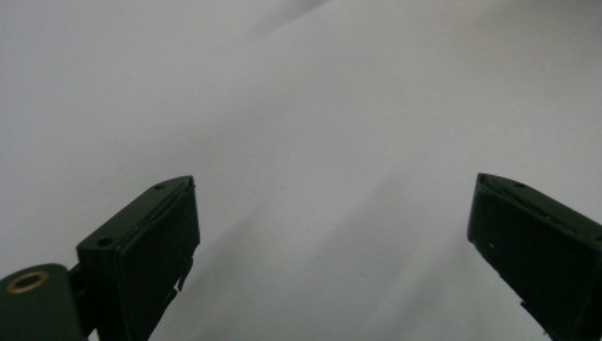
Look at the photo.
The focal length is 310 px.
How much extra distance from the camera does the spot at pixel (x=445, y=286) have compared with the spot at pixel (x=526, y=276)?
3.9 cm
I want to know how far the spot at pixel (x=281, y=24) is from the camera.
18.8 cm
Looking at this photo, is the spot at pixel (x=196, y=98) or the spot at pixel (x=365, y=236) farther from where the picture was taken?
The spot at pixel (x=196, y=98)
